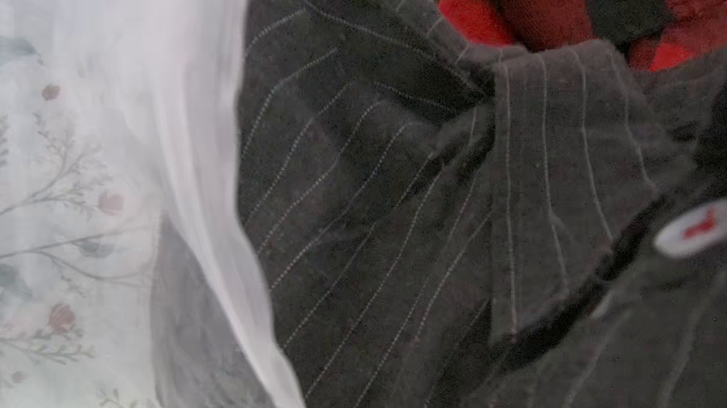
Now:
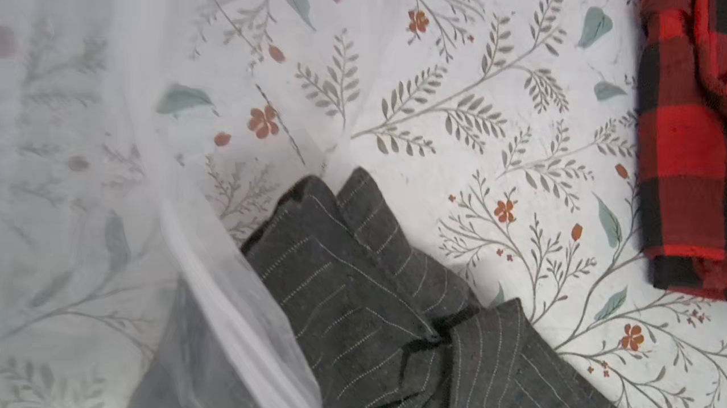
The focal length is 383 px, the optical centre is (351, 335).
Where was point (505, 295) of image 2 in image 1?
hidden
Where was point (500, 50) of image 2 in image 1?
out of view
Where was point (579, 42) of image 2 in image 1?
out of view
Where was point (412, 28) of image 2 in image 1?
out of view
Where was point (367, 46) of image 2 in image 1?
out of view
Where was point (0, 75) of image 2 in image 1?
out of view
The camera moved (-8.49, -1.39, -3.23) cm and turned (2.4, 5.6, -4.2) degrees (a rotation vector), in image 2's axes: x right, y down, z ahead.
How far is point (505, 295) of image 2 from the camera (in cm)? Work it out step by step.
Match in image 1: hidden, so can't triangulate
Depth by eye ≈ 21.2 cm
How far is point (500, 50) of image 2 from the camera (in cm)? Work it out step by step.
Match in image 1: out of view, so can't triangulate
Depth by eye ≈ 22.1 cm
